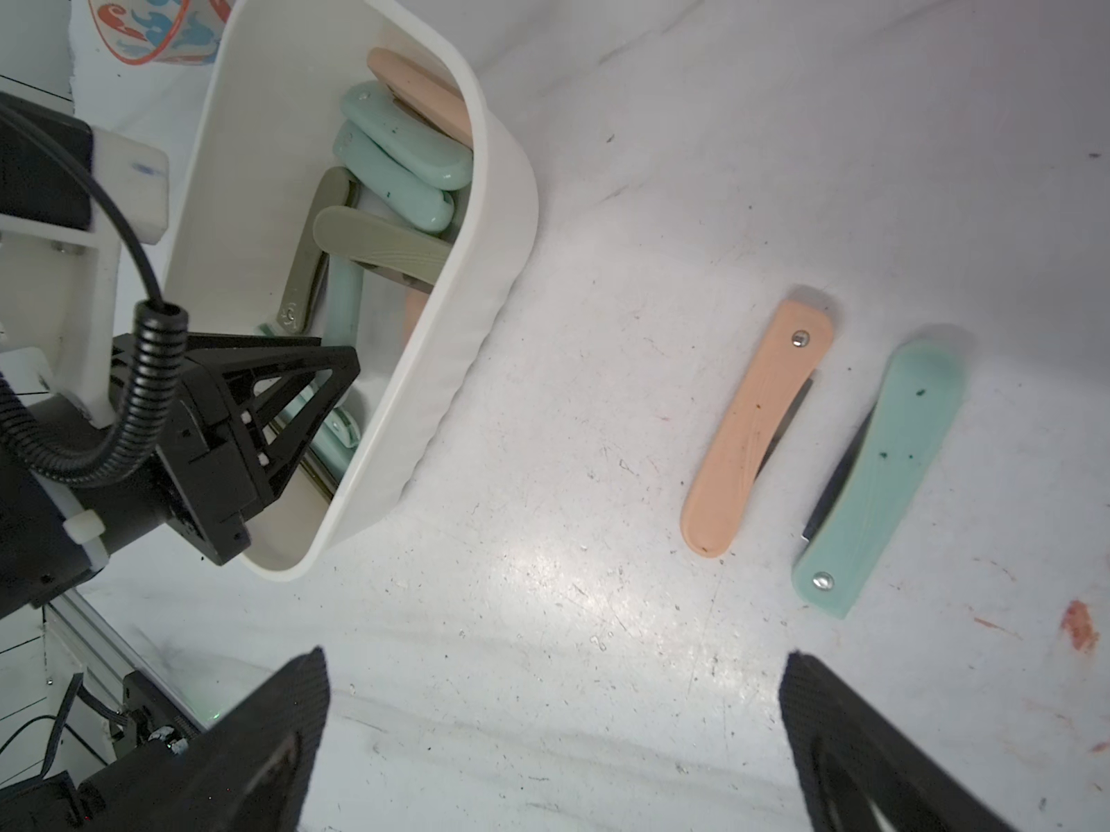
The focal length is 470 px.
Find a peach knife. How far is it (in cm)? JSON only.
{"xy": [756, 432], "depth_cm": 17.8}
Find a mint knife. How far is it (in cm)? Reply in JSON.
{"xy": [878, 475], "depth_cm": 16.2}
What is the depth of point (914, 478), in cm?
15.8
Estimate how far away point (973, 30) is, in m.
0.15
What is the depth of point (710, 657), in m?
0.20
